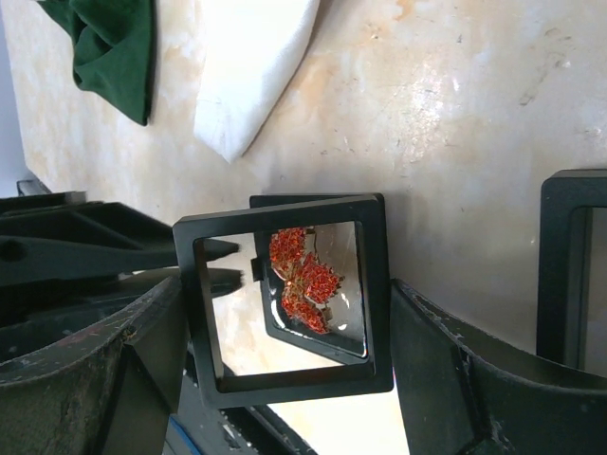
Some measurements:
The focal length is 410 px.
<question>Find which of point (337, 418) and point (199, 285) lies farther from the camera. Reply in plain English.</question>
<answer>Given point (337, 418) and point (199, 285), the farther one from the lens is point (337, 418).</answer>
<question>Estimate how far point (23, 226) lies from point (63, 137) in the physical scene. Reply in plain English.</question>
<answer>The 3D distance between point (63, 137) and point (23, 226) comes to 0.317 m.</answer>
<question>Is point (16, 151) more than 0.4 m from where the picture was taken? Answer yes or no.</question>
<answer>yes</answer>
